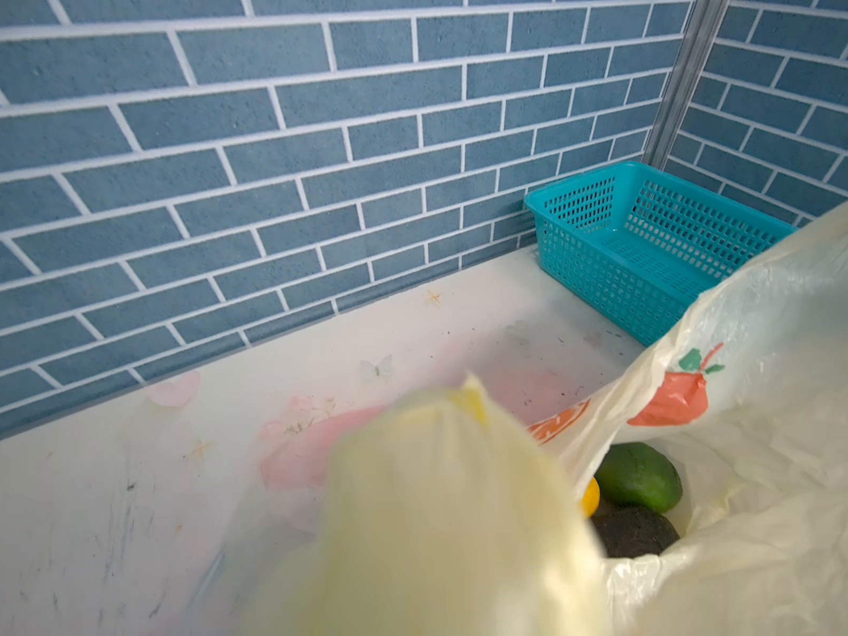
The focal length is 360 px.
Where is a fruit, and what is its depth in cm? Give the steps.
Pixel: (638, 475)
Endpoints: (634, 504), (646, 445)
Size in the image = √((646 - 634)² + (504 - 445)²) = 60 px
Actual size ≈ 5.0 cm
Depth = focal length · actual size / size in the image = 360 · 5.0 / 60 = 30.0 cm
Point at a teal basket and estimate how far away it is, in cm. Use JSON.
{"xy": [642, 239], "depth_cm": 65.7}
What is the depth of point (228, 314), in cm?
44.5
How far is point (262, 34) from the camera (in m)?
0.318
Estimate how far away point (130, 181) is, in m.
0.326
